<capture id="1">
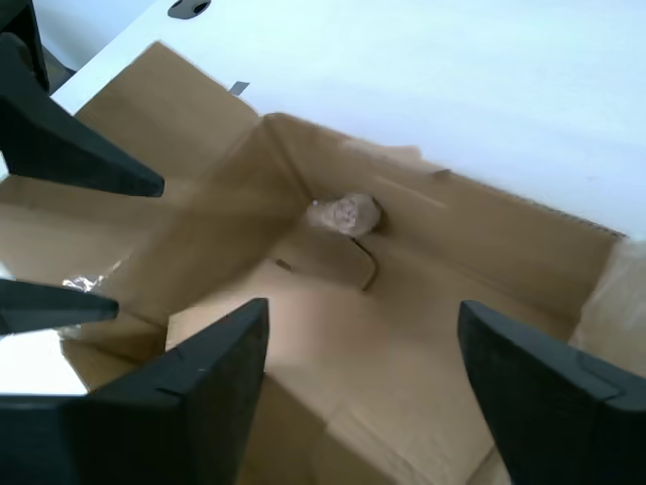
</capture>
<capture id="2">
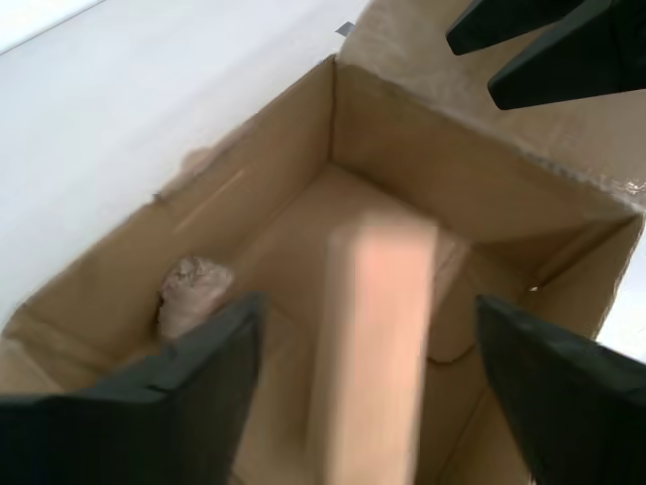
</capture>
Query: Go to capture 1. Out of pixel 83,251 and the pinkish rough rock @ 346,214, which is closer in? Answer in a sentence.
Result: Of the two, pixel 83,251 and the pinkish rough rock @ 346,214, the one nearest the camera is pixel 83,251.
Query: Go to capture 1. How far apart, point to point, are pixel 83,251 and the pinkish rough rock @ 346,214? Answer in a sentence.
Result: Pixel 83,251 and the pinkish rough rock @ 346,214 sit about 18 cm from each other.
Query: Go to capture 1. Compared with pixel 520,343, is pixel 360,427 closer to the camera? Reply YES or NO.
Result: NO.
